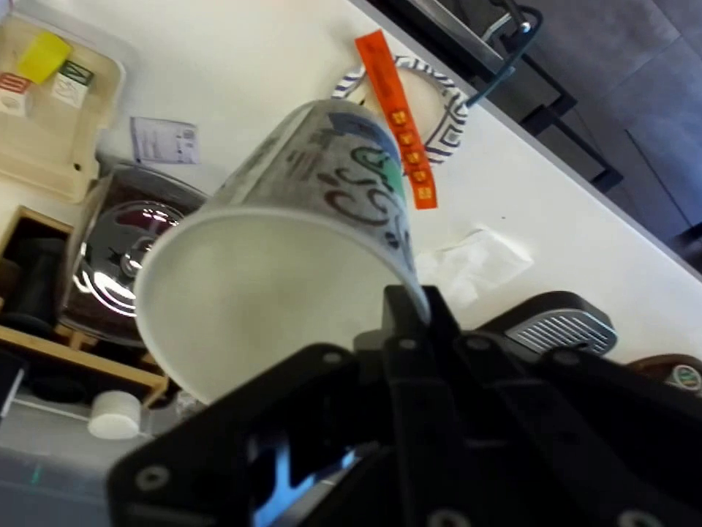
The range from the camera to the counter at [219, 66] is 56 cm.
As far as I can tell, the spot at pixel [417, 386] is 10 cm from the camera.
Taking the spot at pixel [400, 76] as the reference, the spot at pixel [616, 83] is farther away by 110 cm.
Relative to the camera, the spot at pixel [12, 467] sits at a depth of 64 cm.
